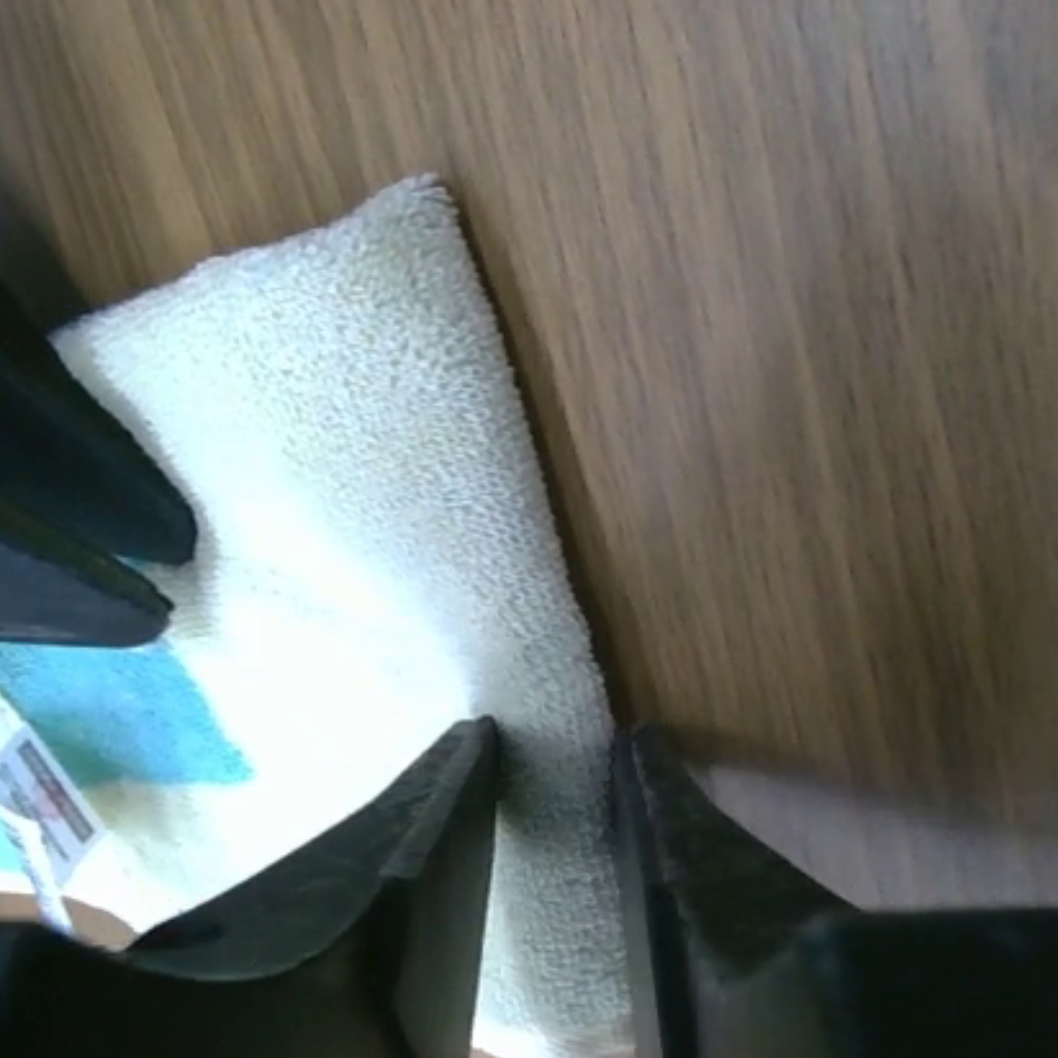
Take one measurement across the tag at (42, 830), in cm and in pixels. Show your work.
Actual size ≈ 1.7 cm
Endpoints: (16, 843), (91, 809)
Apparent size = sqrt((91 - 16)^2 + (843 - 809)^2) = 82 px
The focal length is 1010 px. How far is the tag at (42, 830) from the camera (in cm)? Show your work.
Depth = focal length * actual size / apparent size = 1010 * 1.7 / 82 = 20.9 cm
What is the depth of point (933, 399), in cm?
11.4
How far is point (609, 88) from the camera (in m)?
0.118
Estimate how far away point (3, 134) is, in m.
0.169
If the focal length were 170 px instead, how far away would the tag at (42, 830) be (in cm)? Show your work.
Depth = focal length * actual size / apparent size = 170 * 1.7 / 82 = 3.5 cm
